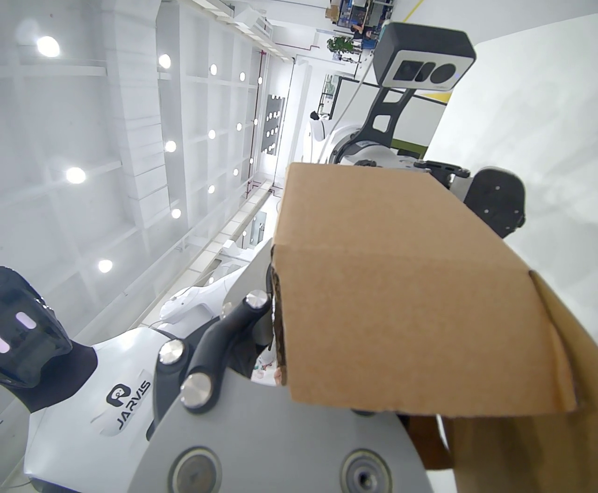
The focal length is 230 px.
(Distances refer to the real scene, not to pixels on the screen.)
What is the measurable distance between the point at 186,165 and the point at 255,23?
3.224 metres

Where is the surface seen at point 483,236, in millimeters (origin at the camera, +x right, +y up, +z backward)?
(61, -1, -69)

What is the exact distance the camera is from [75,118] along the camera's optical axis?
3.074 m

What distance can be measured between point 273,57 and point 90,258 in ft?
21.051

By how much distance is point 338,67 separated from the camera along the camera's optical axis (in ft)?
15.383

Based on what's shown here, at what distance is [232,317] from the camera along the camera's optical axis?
0.241ft

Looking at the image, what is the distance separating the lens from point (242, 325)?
0.072 meters

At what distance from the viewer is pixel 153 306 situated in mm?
4731

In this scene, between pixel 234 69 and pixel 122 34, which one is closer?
pixel 122 34

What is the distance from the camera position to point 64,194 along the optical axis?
10.585ft

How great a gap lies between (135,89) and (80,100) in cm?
84.8

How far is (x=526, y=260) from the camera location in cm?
21.9

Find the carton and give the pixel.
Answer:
(402, 299)

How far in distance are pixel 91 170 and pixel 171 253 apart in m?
2.352

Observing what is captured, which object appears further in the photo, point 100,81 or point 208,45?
point 208,45

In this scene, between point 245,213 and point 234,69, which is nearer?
point 234,69

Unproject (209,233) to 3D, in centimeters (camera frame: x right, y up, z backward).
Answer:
(-245.6, 6.6, -626.3)

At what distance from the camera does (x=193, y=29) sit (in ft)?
12.992
